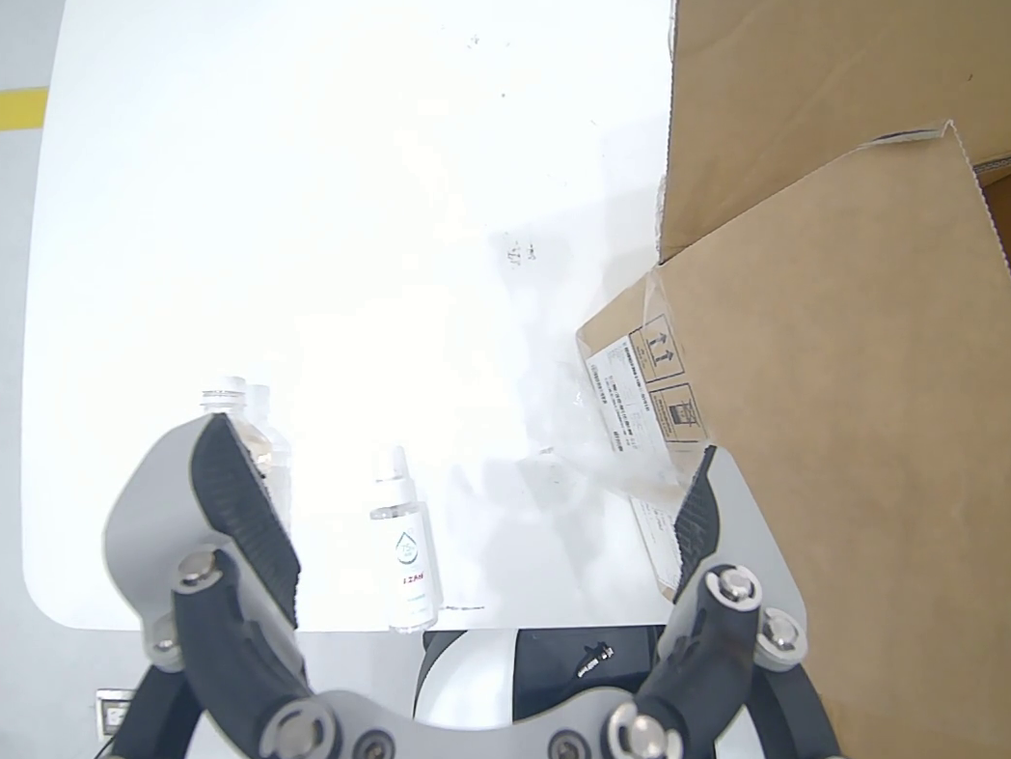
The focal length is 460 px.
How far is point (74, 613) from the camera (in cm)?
35.9
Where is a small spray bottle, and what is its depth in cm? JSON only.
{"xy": [402, 542], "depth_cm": 33.6}
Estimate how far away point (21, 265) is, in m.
0.898
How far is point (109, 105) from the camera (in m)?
0.368
